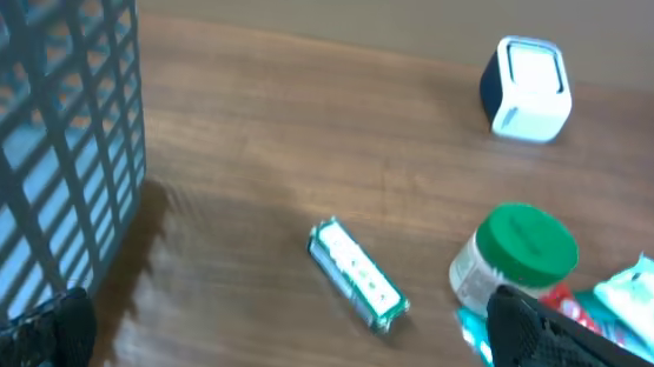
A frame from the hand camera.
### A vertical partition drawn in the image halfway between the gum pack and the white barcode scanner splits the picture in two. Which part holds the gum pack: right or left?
Left.

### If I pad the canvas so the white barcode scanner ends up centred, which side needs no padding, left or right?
Left.

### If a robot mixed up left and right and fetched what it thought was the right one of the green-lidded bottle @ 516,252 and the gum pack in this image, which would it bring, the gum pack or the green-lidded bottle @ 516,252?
The gum pack.

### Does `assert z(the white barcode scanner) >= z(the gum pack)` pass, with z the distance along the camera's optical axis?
Yes.

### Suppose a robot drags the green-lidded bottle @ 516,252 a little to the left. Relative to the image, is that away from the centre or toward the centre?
Toward the centre.

